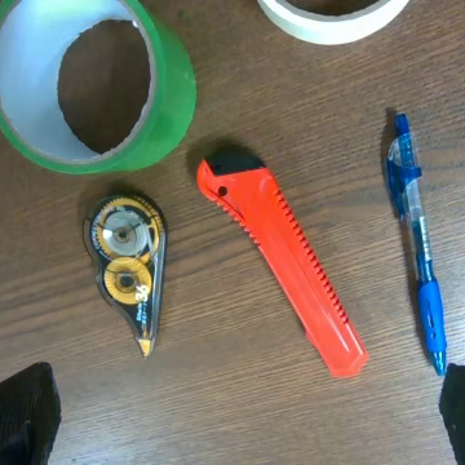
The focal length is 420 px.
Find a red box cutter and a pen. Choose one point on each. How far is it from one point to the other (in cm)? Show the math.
Red box cutter: pixel (235, 180), depth ≈ 22.1 cm
Pen: pixel (402, 160), depth ≈ 21.5 cm
Difference across the image ≈ 8.6 cm
Depth difference = 22.1 − 21.5 = 0.6 cm
Straight-line distance = √(difference across the image² + depth difference²) = √(8.6² + 0.6²) = 8.6 cm
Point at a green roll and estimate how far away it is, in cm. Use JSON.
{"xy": [34, 27], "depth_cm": 20.3}
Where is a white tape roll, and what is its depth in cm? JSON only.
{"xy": [324, 30], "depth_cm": 19.9}
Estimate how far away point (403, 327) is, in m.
0.24
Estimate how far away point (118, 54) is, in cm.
23.3
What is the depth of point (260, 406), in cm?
26.0
